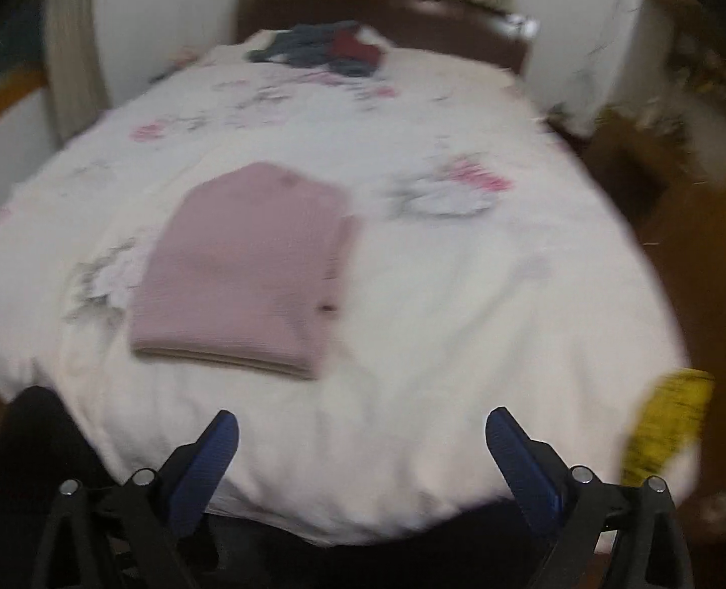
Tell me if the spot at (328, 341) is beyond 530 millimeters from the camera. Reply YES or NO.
NO

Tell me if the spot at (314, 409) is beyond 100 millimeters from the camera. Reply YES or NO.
YES

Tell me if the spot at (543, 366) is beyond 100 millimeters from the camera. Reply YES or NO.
YES

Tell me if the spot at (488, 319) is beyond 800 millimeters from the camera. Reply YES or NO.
NO

